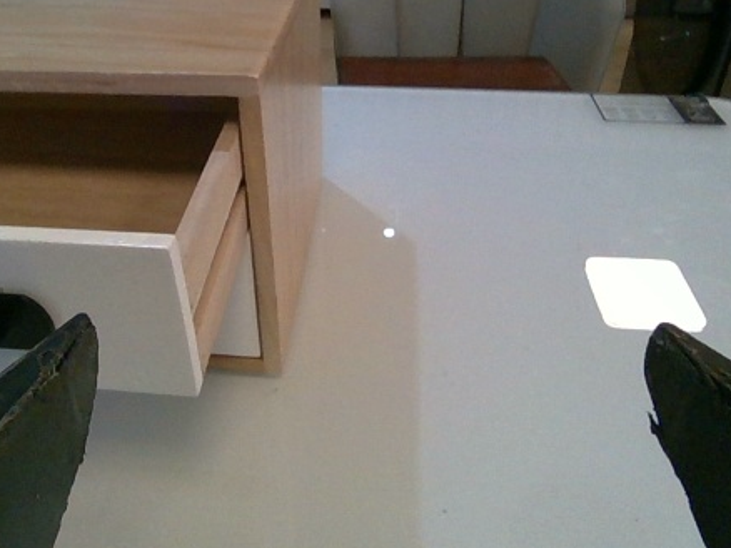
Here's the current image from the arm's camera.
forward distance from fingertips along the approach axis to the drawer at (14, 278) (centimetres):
12
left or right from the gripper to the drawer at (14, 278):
left
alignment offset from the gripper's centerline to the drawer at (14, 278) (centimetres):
left by 12, down by 8
